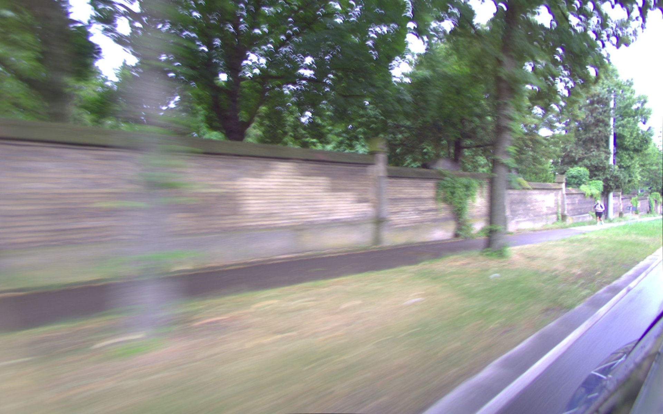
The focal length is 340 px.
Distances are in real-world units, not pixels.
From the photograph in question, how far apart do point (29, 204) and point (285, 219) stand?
465cm

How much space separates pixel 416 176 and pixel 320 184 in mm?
4109

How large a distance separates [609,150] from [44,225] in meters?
36.5

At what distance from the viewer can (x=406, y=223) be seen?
1126cm

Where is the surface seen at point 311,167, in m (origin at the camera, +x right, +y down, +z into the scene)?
(-0.39, -0.87, 8.73)

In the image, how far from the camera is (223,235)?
7121 millimetres

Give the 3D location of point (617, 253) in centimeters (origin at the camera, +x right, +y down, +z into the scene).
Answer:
(767, 129, 905)

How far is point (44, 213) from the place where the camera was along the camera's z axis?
5.32 m

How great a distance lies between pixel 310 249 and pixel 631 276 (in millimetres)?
6671

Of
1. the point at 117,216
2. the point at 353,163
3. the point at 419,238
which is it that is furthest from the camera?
the point at 419,238

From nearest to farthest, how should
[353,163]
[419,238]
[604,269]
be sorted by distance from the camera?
1. [604,269]
2. [353,163]
3. [419,238]

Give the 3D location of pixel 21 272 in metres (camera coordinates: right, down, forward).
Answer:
(-4.56, 0.99, 5.12)

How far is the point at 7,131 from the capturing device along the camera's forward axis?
197 inches

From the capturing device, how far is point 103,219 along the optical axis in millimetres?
5800

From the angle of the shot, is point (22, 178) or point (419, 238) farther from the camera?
point (419, 238)

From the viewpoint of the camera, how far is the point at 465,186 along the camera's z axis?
13345 millimetres

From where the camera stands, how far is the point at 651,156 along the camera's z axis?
54035 millimetres

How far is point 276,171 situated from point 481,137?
1187cm

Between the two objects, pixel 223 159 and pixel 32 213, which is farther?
pixel 223 159

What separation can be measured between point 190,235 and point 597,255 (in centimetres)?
968

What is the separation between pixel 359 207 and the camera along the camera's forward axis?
985cm

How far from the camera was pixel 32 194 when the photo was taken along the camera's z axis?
5.25m

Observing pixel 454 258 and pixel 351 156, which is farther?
pixel 351 156
